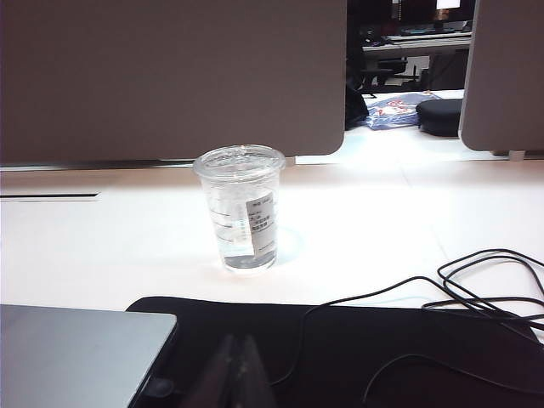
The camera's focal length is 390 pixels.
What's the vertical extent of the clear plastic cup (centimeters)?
around 12.7 cm
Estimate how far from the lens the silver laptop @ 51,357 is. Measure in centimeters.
around 30.1 cm
